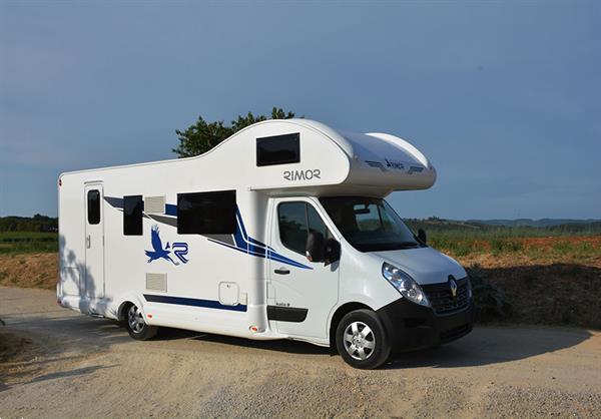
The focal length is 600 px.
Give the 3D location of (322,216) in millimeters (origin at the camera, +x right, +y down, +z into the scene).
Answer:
(271, 82, 7582)

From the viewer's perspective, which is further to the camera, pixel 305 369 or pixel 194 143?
pixel 194 143

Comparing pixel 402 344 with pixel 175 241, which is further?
pixel 175 241

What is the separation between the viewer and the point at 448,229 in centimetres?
2030

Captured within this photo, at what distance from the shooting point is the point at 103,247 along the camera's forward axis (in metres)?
10.2

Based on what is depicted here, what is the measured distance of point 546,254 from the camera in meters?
14.4

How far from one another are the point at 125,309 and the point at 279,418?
515 cm

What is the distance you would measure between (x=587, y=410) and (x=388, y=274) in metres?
2.43

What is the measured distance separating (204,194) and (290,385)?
3.34 meters

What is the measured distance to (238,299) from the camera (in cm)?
821

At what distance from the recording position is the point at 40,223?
129 feet

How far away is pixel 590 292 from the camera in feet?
36.7

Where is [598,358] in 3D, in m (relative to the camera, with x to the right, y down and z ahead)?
(3.77, 1.88, 7.61)

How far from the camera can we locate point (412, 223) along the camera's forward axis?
17109mm

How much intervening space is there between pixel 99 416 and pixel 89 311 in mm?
4866

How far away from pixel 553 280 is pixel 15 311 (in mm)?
11793

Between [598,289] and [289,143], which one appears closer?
[289,143]

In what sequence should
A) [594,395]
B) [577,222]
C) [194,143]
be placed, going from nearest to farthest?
[594,395] < [194,143] < [577,222]

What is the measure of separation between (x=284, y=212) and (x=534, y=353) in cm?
377

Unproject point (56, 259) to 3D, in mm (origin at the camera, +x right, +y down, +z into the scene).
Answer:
(-9224, 1875, 22750)

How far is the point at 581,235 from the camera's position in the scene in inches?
787

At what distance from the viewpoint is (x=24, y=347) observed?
9188mm

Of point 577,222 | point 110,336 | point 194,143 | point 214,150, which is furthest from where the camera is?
point 577,222
